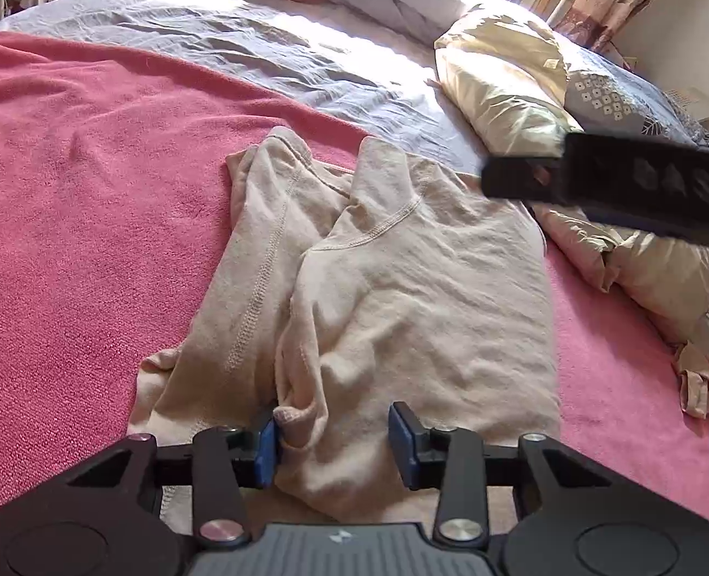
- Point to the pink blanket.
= (41, 206)
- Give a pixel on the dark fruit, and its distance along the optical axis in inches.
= Not in this picture
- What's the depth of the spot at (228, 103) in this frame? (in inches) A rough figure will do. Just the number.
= 12
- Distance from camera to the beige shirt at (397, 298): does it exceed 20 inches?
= Nope
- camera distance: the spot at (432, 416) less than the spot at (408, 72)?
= Yep
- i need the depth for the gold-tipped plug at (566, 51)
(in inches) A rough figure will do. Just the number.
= Can't see any gold-tipped plug
